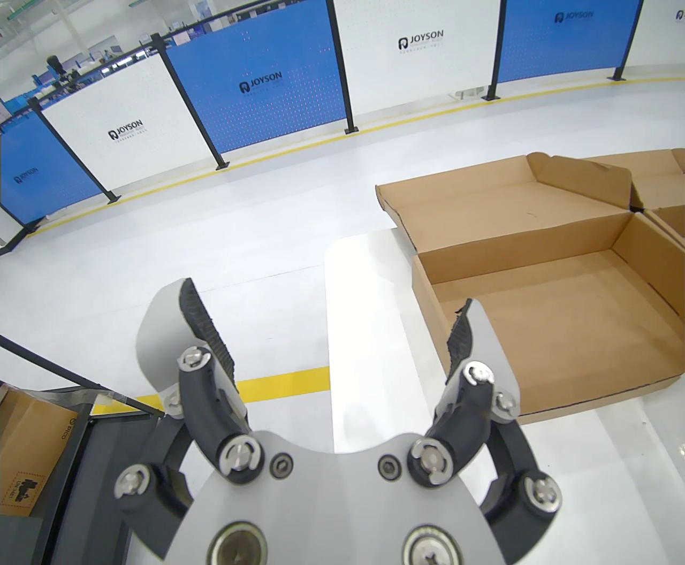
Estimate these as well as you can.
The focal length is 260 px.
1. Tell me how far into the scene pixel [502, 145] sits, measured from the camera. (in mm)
1887 millimeters.
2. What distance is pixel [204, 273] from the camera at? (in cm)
167.0 centimeters.
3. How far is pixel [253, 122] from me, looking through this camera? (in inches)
103.3 inches.
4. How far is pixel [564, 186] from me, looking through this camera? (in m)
0.424 meters.
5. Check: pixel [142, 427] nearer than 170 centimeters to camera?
Yes.
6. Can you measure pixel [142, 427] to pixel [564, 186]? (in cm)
121.1 centimeters.
